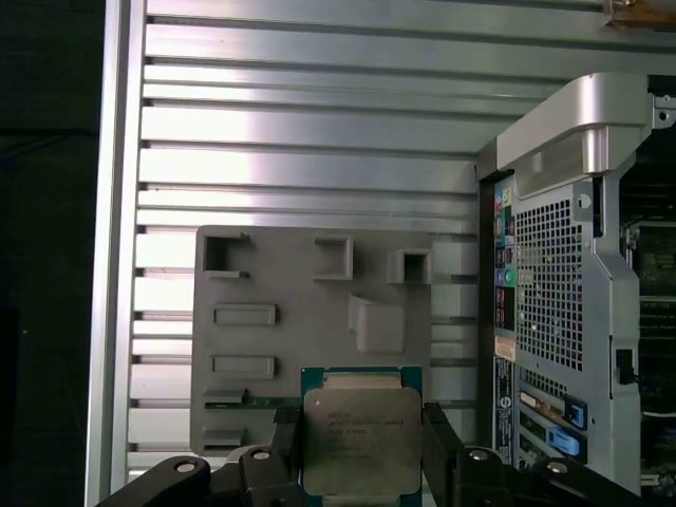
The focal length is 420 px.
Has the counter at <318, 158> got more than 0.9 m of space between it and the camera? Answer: No
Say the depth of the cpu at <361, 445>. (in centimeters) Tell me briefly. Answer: Relative to the camera, the cpu at <361, 445> sits at a depth of 14.9 cm.
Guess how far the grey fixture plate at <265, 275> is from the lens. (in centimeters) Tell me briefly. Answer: In this image, the depth of the grey fixture plate at <265, 275> is roughly 38.6 cm.
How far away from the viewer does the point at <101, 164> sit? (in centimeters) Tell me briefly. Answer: From where the picture was taken, the point at <101, 164> is about 38.6 cm away.
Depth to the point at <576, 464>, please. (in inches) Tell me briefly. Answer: Measured from the camera, the point at <576, 464> is 4.2 in away.
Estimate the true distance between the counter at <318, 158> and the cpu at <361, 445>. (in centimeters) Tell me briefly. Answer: distance from the counter at <318, 158> to the cpu at <361, 445> is roughly 29.9 cm
